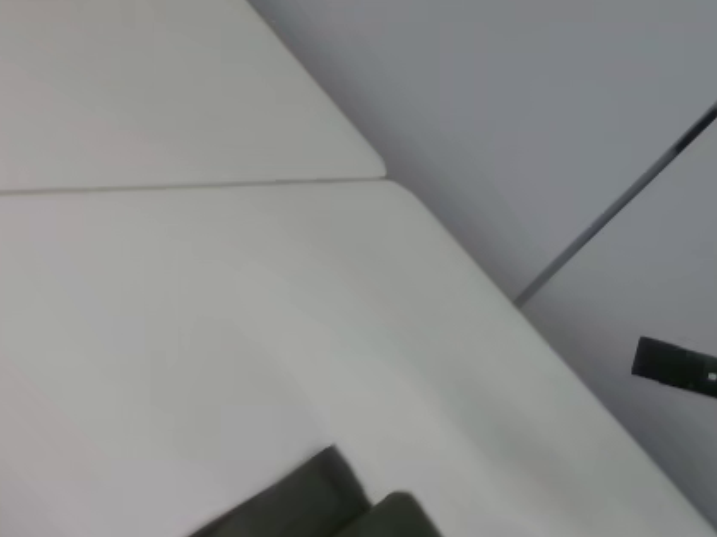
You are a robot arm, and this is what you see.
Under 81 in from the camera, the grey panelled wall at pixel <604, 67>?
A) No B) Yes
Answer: B
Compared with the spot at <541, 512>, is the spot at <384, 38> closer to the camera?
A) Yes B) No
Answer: B
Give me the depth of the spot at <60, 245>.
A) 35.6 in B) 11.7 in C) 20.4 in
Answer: C
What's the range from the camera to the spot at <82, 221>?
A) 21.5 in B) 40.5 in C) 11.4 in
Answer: A
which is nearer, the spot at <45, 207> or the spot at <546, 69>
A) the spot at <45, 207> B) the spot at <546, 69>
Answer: A
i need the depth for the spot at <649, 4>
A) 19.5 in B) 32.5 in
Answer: B
